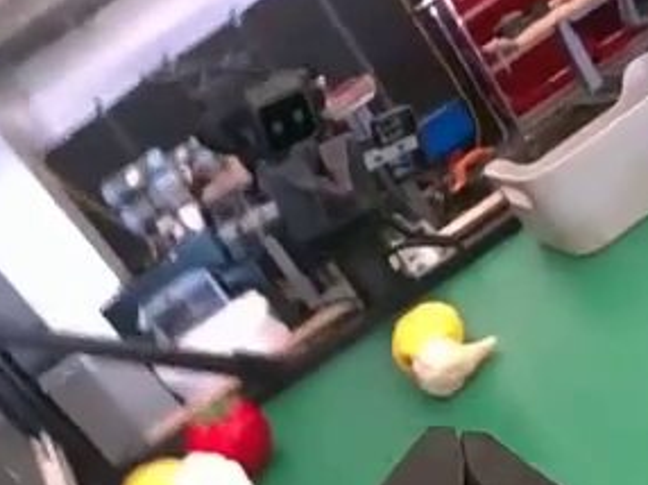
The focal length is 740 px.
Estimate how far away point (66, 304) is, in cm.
422.7
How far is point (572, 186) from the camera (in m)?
0.557
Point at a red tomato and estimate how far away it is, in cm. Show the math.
Position in the image: (227, 431)
Opposite edges: (202, 419), (270, 449)
Apparent size = √((270 - 202)² + (449 - 419)²) = 74 px
Physical size ≈ 6.1 cm
Distance = focal length × physical size / apparent size = 740 × 6.1 / 74 = 61.0 cm
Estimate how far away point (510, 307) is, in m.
0.603
